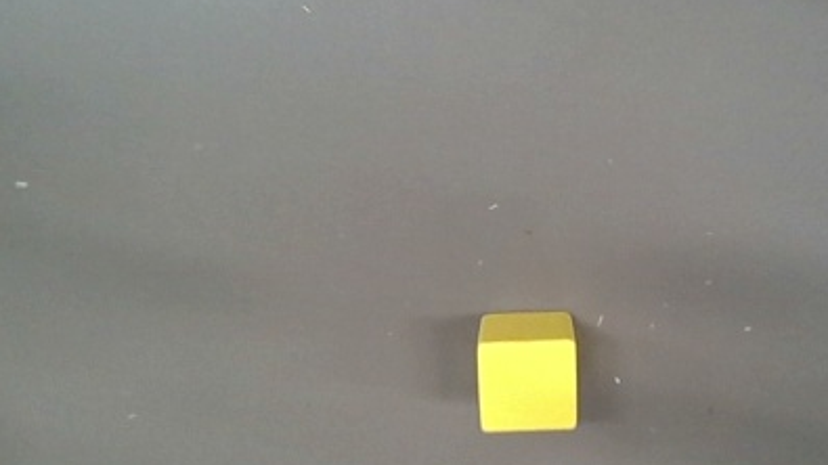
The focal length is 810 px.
Would you mind estimating how wide the yellow block located at [527, 348] is, in millimeters? Digits only.
Answer: 48
